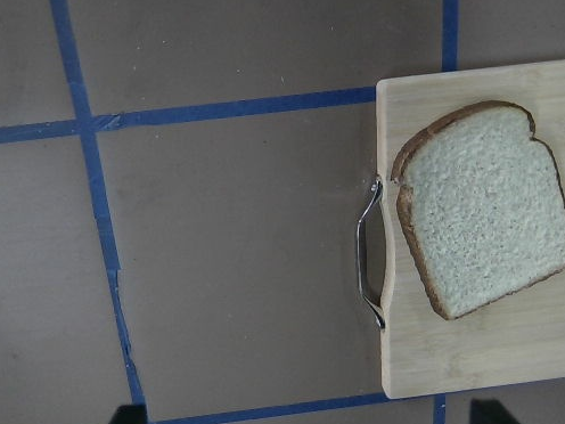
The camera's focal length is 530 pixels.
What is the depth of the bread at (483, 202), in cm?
33.5
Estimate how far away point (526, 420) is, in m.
0.440
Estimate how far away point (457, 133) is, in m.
0.330
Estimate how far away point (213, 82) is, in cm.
33.3
